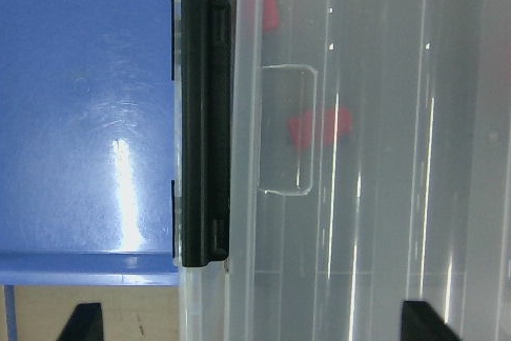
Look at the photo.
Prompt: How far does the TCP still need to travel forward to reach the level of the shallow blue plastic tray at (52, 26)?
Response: 339 mm

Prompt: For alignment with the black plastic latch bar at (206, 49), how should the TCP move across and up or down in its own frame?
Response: left 19 mm, then up 93 mm

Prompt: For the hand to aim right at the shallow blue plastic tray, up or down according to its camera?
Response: up

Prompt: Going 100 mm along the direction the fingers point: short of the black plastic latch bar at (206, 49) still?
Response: yep

